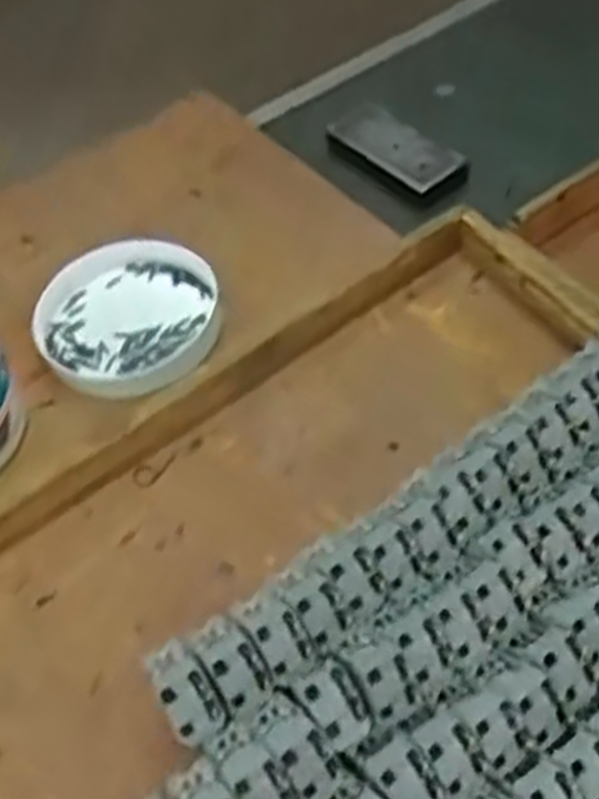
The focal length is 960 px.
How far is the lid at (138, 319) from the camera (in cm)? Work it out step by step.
Endpoints: (32, 318), (222, 318)
True size: about 13.2 cm
Apparent size = 222 - 32 = 190 px
Depth = focal length * true size / apparent size = 960 * 13.2 / 190 = 66.7 cm
